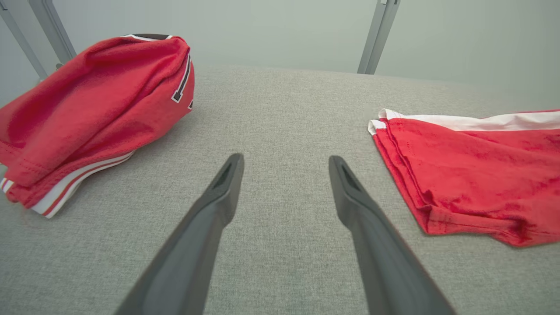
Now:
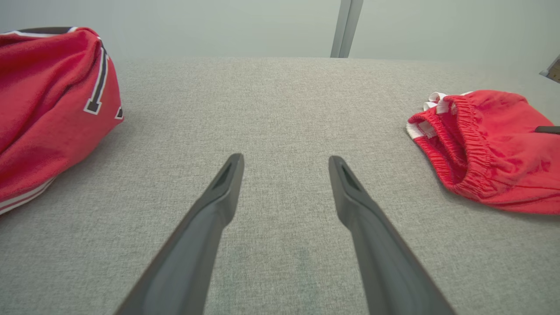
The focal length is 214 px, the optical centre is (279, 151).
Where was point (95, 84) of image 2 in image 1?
[181, 79]
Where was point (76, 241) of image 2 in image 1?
[156, 196]
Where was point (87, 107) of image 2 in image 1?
[173, 96]
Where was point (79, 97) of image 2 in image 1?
[169, 88]
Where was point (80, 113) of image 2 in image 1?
[168, 100]
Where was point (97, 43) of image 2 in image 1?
[188, 49]
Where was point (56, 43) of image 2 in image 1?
[157, 46]
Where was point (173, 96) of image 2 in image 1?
[225, 96]
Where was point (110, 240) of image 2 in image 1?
[182, 198]
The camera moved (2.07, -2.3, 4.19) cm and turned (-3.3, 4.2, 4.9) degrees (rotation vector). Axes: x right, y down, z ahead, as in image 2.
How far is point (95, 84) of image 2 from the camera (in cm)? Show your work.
Same point in image 1: (181, 79)
Lens distortion: too large to triangulate
Estimated depth ≈ 15.5 cm
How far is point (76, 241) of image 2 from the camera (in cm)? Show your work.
Same point in image 1: (156, 196)
Lens distortion: too large to triangulate
Estimated depth ≈ 14.2 cm
